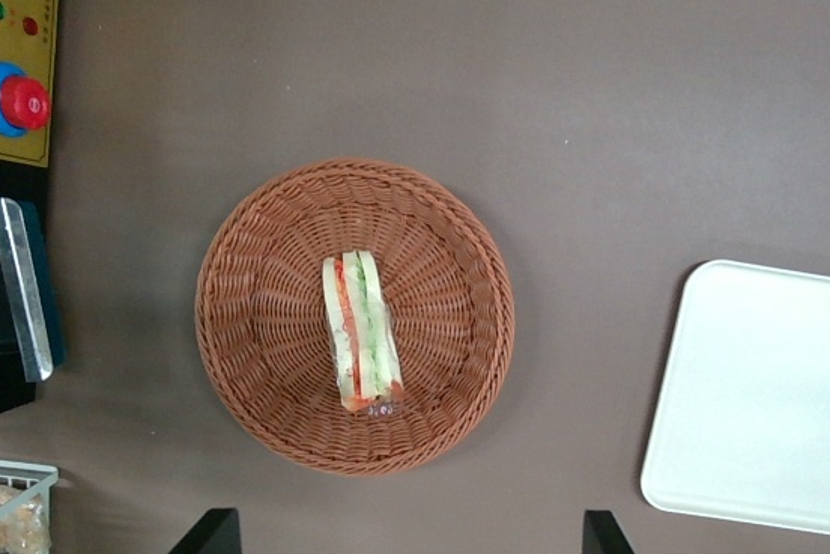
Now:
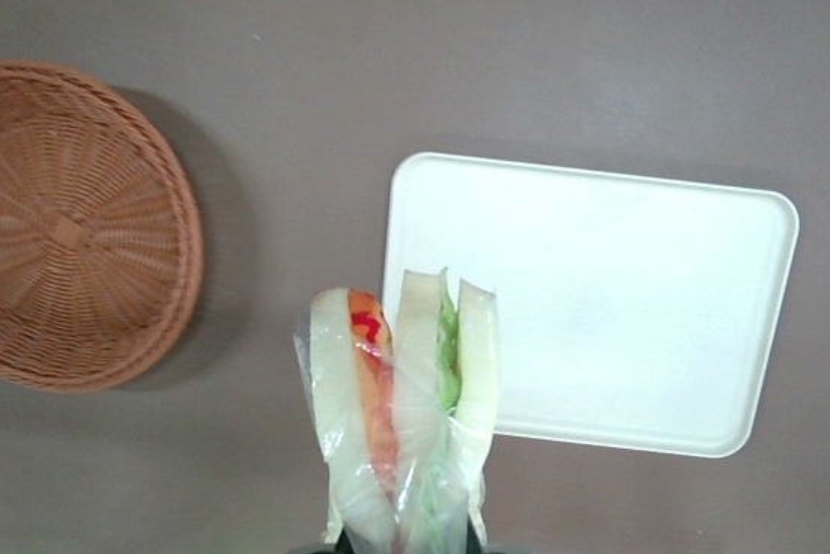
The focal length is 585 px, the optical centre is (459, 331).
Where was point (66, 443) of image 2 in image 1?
[315, 517]
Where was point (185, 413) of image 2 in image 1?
[441, 492]
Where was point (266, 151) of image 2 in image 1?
[561, 248]
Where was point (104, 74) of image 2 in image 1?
[412, 167]
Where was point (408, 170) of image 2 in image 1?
[700, 276]
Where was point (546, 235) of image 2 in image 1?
[817, 340]
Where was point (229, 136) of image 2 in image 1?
[526, 232]
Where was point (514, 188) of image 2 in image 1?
[793, 296]
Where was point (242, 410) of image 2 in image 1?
[499, 491]
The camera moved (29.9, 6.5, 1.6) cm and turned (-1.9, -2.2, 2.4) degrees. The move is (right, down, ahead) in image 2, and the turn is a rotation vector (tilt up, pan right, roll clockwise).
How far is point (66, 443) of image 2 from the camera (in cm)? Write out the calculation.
In image 1: (315, 517)
Lens distortion: small
With the camera's turn undone = (315, 517) rotated by (1.9, 2.2, -2.4) degrees = (347, 500)
Disparity in x = 347 − 66 = 281 px
Pixels from centre = 347 − 459 = -112 px
Depth = (focal length × move right − pixels from centre × move ahead) ÷ disparity = (585 × 29.9 − (-112) × 1.6) ÷ 281 = (17491.5 − (-179.2)) ÷ 281 = 17670.7 ÷ 281 = 62.9 cm
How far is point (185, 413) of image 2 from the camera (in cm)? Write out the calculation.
In image 1: (441, 492)
Lens distortion: small
With the camera's turn undone = (441, 492) rotated by (1.9, 2.2, -2.4) degrees = (470, 471)
Disparity in x = 470 − 185 = 285 px
Pixels from centre = 470 − 459 = 11 px
Depth = (focal length × move right − pixels from centre × move ahead) ÷ disparity = (585 × 29.9 − 11 × 1.6) ÷ 285 = (17491.5 − 17.6) ÷ 285 = 17473.9 ÷ 285 = 61.3 cm
